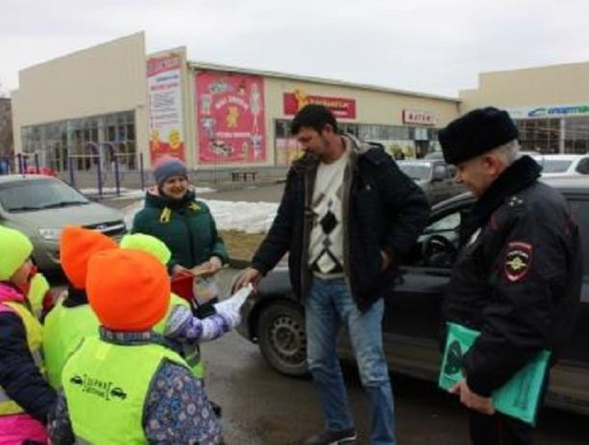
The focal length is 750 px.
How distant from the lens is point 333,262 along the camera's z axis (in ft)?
12.6

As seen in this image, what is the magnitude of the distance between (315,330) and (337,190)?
77 cm

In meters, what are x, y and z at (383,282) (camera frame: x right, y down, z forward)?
(0.45, 0.31, 3.80)

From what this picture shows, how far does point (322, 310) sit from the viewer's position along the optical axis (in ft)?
13.1

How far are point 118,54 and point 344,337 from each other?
31.4 m

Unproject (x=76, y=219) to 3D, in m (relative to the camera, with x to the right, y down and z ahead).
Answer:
(-3.26, -0.04, 11.16)

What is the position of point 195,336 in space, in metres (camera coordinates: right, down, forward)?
(-0.41, 0.47, 3.11)

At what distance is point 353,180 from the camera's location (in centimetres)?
380

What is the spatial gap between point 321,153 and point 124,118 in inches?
1254

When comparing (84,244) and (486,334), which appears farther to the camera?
(84,244)

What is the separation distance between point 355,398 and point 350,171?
2.03m

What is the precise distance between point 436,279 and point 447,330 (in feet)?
6.62

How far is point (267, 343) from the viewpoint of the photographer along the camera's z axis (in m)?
5.75

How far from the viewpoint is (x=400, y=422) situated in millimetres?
4742

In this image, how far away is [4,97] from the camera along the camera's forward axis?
6619 cm

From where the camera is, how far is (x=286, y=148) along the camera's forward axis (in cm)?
3559

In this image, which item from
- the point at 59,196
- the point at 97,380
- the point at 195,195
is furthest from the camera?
the point at 59,196

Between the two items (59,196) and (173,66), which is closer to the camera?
(59,196)

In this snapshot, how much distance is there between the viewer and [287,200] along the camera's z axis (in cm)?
412

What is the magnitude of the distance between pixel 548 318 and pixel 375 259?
1503mm

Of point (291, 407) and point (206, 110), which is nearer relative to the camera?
point (291, 407)

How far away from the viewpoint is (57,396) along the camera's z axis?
2.40 meters

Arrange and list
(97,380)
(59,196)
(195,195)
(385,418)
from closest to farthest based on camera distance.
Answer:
(97,380) < (385,418) < (195,195) < (59,196)
